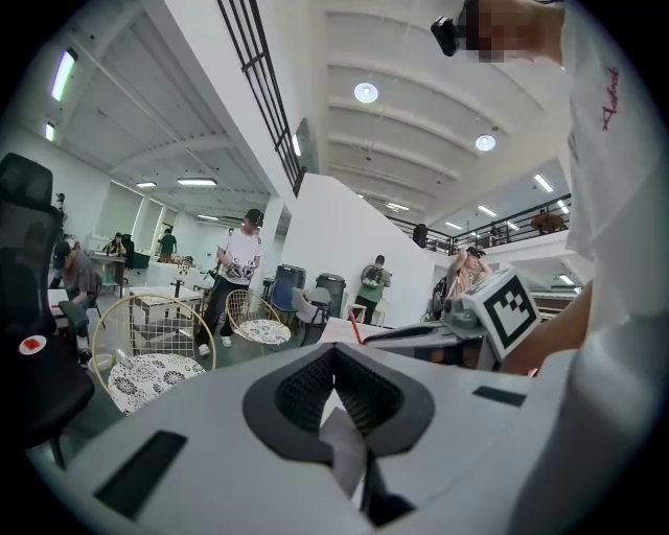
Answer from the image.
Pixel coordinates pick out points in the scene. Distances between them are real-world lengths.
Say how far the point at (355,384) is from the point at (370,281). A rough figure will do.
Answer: around 3.2 metres
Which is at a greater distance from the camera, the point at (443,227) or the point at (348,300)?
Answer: the point at (443,227)
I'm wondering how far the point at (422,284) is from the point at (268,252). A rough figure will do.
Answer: around 3.8 metres
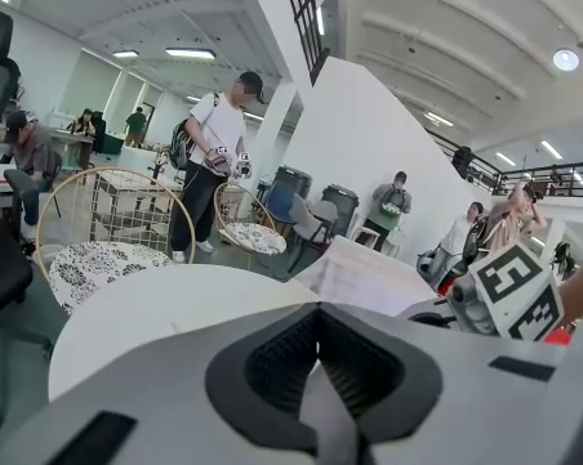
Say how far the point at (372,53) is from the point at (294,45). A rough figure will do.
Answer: around 4.9 metres
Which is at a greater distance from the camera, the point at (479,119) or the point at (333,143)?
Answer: the point at (479,119)
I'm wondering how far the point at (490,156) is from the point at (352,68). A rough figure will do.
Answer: around 7.5 metres
